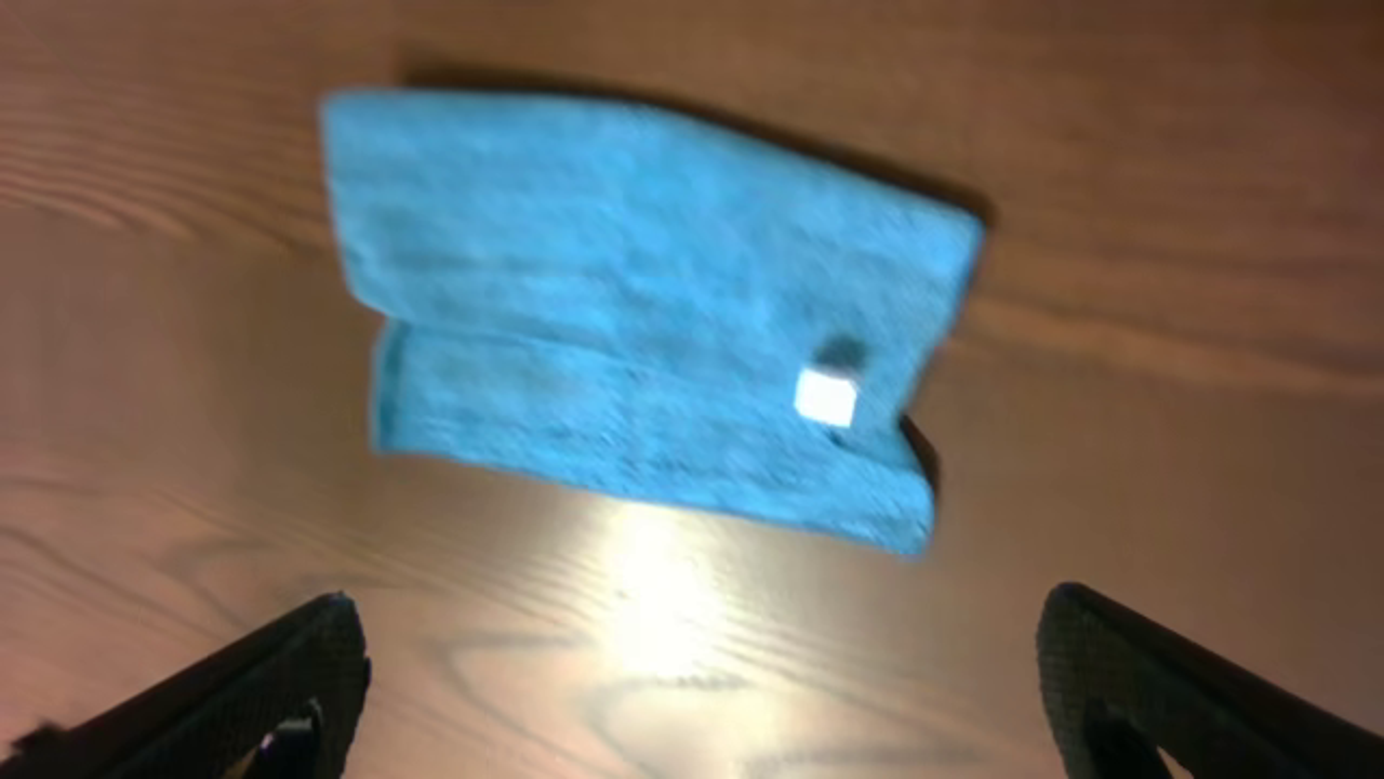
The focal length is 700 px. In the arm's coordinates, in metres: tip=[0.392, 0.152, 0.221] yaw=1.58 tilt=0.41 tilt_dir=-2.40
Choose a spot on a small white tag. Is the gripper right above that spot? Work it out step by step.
Small white tag: at (824, 403)
Where the gripper would land: (828, 413)
Gap right in the picture ≈ -0.002 m
Gap up in the picture ≈ 0.004 m
Picture right, in the arm's axes = (cos(yaw), sin(yaw)) = (cos(1.58), sin(1.58)) = (-0.009, 1.000)
Picture up, in the arm's axes = (-sin(yaw), cos(yaw)) = (-1.000, -0.009)
Move = gap right × picture right + gap up × picture up = -0.002 × (-0.009, 1.000) + 0.004 × (-1.000, -0.009) = (-0.004, -0.002) m
Target = tip + move = (0.392, 0.152) + (-0.004, -0.002) = (0.388, 0.150) m
Distance to move = √((-0.004)² + (-0.002)²) = 0.004 m
Lined up (within 0.02 m)? 0.004 < 0.02, so yes
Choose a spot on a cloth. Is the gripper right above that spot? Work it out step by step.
Cloth: at (613, 260)
Where the gripper would land: (828, 413)
Gap right in the picture ≈ -0.100 m
Gap up in the picture ≈ 0.064 m
Picture right, in the arm's axes = (cos(yaw), sin(yaw)) = (cos(1.58), sin(1.58)) = (-0.009, 1.000)
Picture up, in the arm's axes = (-sin(yaw), cos(yaw)) = (-1.000, -0.009)
Move = gap right × picture right + gap up × picture up = -0.100 × (-0.009, 1.000) + 0.064 × (-1.000, -0.009) = (-0.063, -0.101) m
Target = tip + move = (0.392, 0.152) + (-0.063, -0.101) = (0.329, 0.051) m
Distance to move = √((-0.063)² + (-0.101)²) = 0.119 m
Lined up (within 0.02 m)? 0.119 ≥ 0.02, so no
